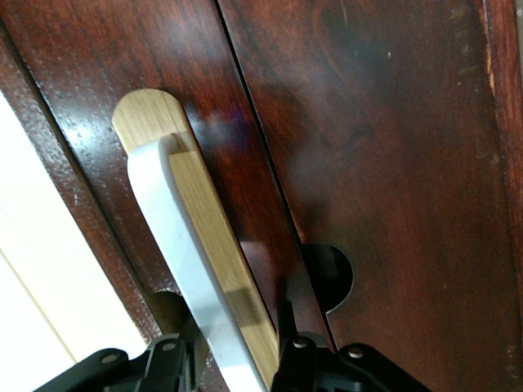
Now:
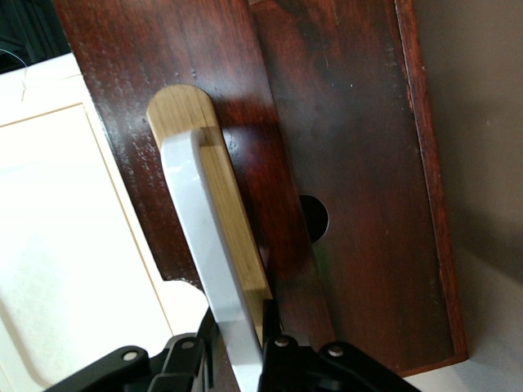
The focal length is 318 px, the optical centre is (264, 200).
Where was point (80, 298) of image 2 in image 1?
out of view
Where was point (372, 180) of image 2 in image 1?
[422, 210]
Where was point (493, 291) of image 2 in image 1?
out of view
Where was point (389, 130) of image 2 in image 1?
[452, 128]
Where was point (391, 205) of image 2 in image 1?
[452, 246]
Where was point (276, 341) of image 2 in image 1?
on the gripper
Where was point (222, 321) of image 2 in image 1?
moved
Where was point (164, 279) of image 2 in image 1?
moved
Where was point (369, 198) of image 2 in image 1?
[417, 239]
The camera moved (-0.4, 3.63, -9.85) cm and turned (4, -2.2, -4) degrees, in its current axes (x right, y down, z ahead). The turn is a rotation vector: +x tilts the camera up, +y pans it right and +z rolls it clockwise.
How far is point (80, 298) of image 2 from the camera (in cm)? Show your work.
Same point in image 1: out of view, so can't triangulate
Depth ≈ 27.4 cm
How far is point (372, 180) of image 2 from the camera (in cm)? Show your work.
Same point in image 1: (422, 210)
Lens distortion: small
Corrected for the turn = (422, 210) rotated by (-4, 2.2, 4) degrees = (437, 244)
Disparity in x = 437 - 372 = 65 px
Pixels from centre = 437 - 264 = 173 px
Depth = (focal length × move right - pixels from centre × move ahead) / disparity = (318 × (-0.4) - 173 × (-9.85)) / 65 = (-127.2 - (-1704.05)) / 65 = 1576.85 / 65 = 24.3 cm
